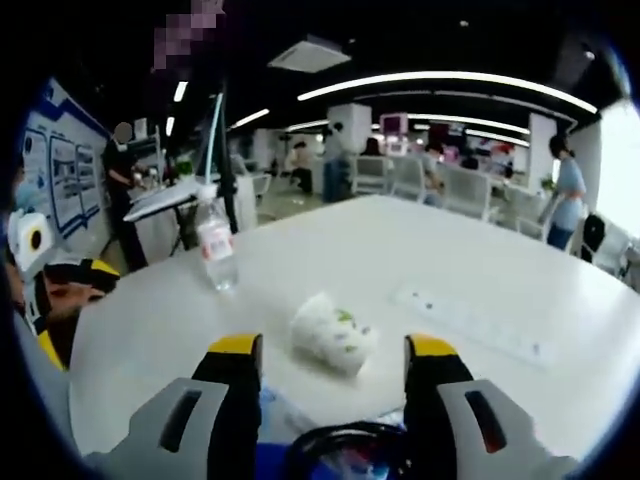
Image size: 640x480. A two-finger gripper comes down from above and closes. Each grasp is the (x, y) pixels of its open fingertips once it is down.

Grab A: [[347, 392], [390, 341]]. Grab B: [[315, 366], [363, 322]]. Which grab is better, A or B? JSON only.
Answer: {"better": "B", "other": "slips"}

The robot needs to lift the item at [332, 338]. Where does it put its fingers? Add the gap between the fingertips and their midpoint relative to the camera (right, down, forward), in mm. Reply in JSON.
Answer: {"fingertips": [[313, 360], [357, 321]], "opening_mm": 70, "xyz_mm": [8, 98, 200]}

